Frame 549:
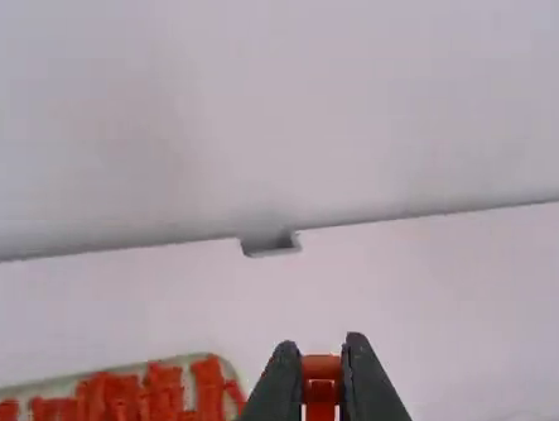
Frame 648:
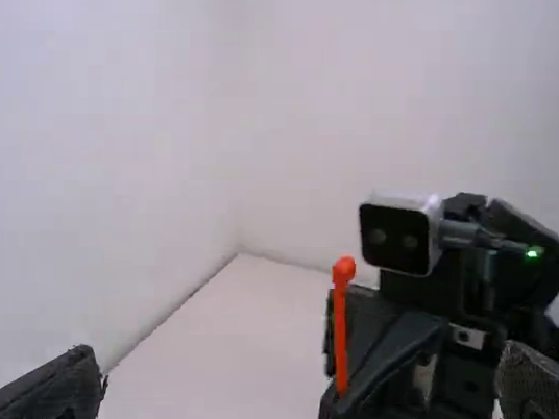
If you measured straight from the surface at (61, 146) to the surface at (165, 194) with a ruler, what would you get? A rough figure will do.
about 25 centimeters
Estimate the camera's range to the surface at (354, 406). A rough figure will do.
about 16 centimeters
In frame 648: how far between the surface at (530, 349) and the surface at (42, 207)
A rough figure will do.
about 57 centimeters
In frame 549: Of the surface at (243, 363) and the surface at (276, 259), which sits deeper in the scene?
the surface at (276, 259)
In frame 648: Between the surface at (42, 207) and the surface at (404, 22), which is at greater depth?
the surface at (404, 22)
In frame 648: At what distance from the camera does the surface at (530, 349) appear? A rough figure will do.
about 8 centimeters
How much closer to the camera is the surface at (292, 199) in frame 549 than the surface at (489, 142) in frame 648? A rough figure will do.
28 centimeters
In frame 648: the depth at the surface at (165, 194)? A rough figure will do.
about 78 centimeters
